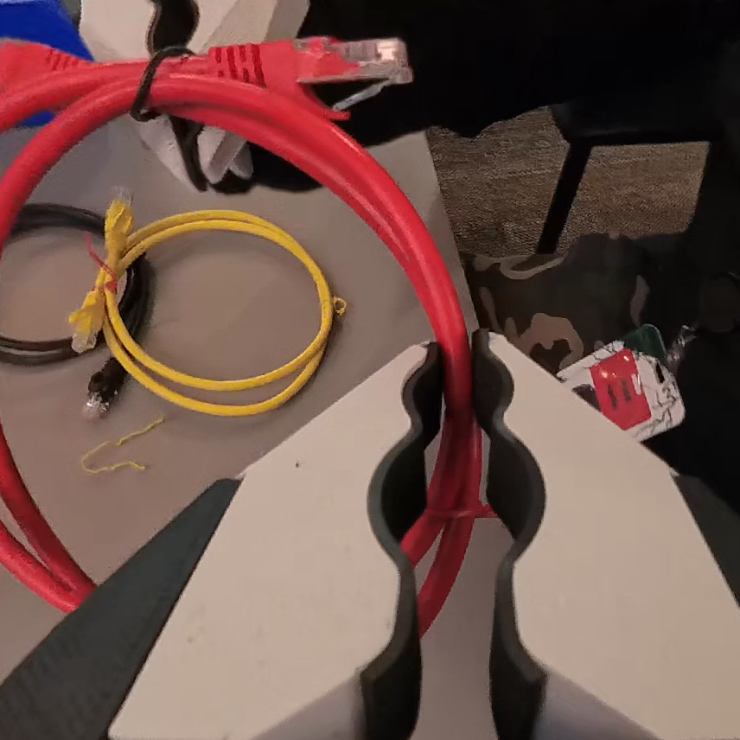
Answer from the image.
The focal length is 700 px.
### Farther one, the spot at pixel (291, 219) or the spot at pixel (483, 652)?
spot at pixel (291, 219)

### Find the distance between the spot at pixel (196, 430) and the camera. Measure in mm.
433

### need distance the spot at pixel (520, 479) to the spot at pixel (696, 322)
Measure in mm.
327

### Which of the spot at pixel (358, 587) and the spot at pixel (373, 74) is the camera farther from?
spot at pixel (373, 74)

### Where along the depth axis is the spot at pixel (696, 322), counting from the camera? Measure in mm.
375

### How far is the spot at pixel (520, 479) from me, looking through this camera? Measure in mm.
95

